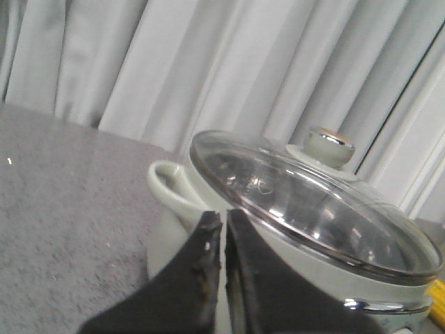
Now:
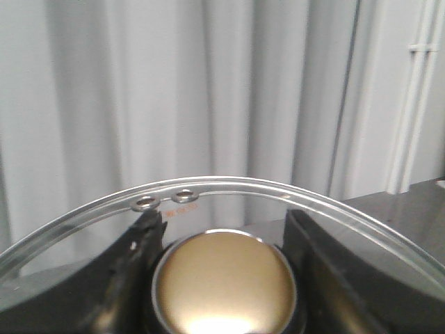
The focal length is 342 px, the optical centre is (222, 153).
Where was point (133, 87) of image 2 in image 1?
[239, 30]
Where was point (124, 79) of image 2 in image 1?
[235, 22]
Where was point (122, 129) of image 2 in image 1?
[216, 60]
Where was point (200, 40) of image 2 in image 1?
[302, 14]
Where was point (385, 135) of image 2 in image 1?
[409, 163]
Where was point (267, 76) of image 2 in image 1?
[335, 70]
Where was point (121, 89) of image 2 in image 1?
[229, 29]
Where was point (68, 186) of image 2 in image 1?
[165, 82]
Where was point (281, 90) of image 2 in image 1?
[342, 84]
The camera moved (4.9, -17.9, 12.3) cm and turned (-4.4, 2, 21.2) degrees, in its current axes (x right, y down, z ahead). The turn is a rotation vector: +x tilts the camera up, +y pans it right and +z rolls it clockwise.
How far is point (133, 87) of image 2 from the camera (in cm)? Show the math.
Match in image 1: (239, 30)
Lens distortion: small
With the camera's turn undone = (239, 30) rotated by (4.4, -2, -21.2) degrees = (176, 4)
Parallax in y = 4 − 87 = -83 px
Pixels from centre = 4 − 153 = -149 px
Depth = (focal length × move down − pixels from centre × move ahead) ÷ parallax = (342 × (-17.9) − (-149) × 12.3) ÷ (-83) = (-6121.8 − (-1832.7)) ÷ (-83) = -4289.1 ÷ (-83) = 51.7 cm
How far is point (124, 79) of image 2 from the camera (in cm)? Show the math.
Match in image 1: (235, 22)
Lens distortion: small
With the camera's turn undone = (235, 22) rotated by (4.4, -2, -21.2) degrees = (169, -2)
Parallax in y = -2 − 79 = -81 px
Pixels from centre = -2 − 153 = -155 px
Depth = (focal length × move down − pixels from centre × move ahead) ÷ parallax = (342 × (-17.9) − (-155) × 12.3) ÷ (-81) = (-6121.8 − (-1906.5)) ÷ (-81) = -4215.3 ÷ (-81) = 52.0 cm
